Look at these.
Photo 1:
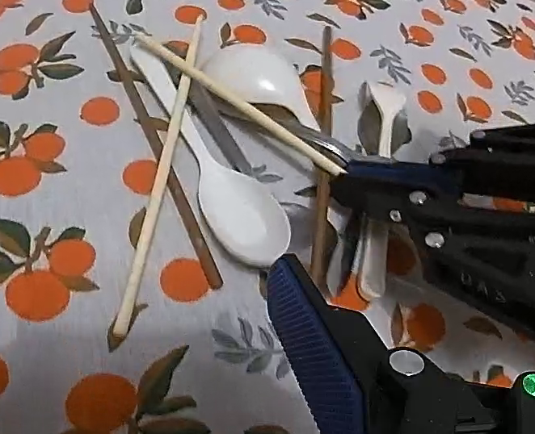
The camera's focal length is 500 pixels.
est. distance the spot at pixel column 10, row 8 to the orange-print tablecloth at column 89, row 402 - 259 mm
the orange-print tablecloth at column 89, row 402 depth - 178 mm
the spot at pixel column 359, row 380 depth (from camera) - 84 mm
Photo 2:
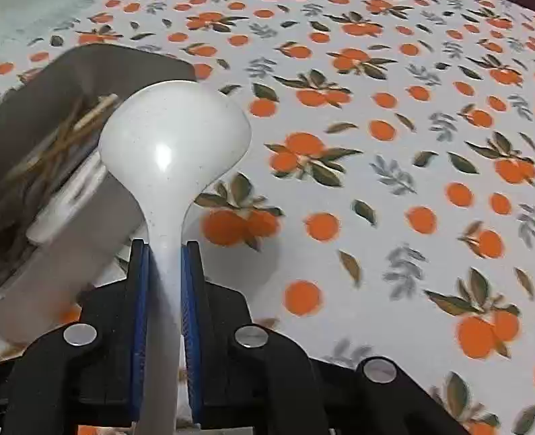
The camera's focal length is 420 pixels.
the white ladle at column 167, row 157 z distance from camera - 124 mm
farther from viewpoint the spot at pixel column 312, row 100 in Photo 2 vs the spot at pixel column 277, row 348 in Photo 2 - The spot at pixel column 312, row 100 in Photo 2
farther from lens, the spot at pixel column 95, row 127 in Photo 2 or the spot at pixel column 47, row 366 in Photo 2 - The spot at pixel column 95, row 127 in Photo 2
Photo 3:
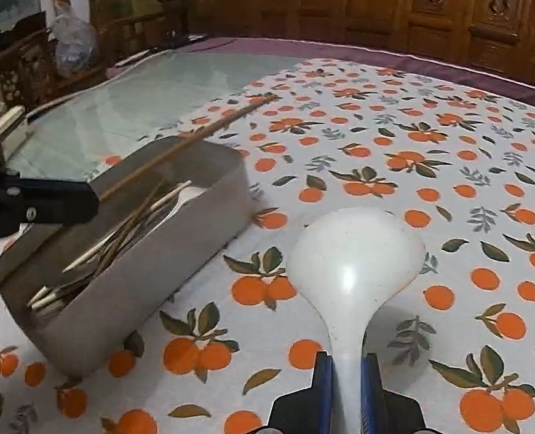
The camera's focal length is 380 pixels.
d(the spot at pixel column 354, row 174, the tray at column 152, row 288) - 213 mm
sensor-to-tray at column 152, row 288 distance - 246 mm
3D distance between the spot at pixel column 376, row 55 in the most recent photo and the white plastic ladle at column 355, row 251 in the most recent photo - 1195 mm
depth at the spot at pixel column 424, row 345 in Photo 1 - 225 mm
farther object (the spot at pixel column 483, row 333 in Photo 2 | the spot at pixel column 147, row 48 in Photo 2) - The spot at pixel column 147, row 48 in Photo 2
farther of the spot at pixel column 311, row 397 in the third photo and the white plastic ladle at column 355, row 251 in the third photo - The white plastic ladle at column 355, row 251 in the third photo
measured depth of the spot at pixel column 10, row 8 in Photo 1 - 278 mm
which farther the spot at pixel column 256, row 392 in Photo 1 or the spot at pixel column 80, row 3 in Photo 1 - The spot at pixel column 80, row 3 in Photo 1
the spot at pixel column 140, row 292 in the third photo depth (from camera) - 240 mm
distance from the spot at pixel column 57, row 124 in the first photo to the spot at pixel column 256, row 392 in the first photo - 167 mm
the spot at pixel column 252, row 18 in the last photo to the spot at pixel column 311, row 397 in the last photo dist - 1813 mm
